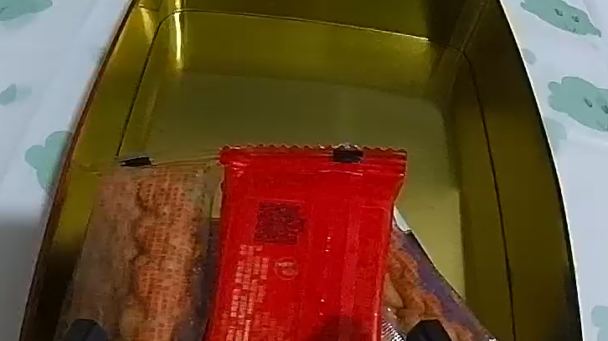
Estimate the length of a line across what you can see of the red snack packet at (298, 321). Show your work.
True span ≈ 5.1 cm
Edges: (207, 315), (382, 328)
Apparent span = √((382 − 207)² + (328 − 315)²) = 175 px
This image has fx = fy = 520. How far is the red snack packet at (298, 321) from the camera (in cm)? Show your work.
Depth = focal length × true span ÷ apparent span = 520 × 5.1 ÷ 175 = 15.2 cm
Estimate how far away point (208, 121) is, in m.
0.242
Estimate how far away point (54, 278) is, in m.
0.152
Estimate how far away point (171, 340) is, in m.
0.143
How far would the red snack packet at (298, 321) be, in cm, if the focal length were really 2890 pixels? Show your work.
Depth = focal length × true span ÷ apparent span = 2890 × 5.1 ÷ 175 = 84.2 cm
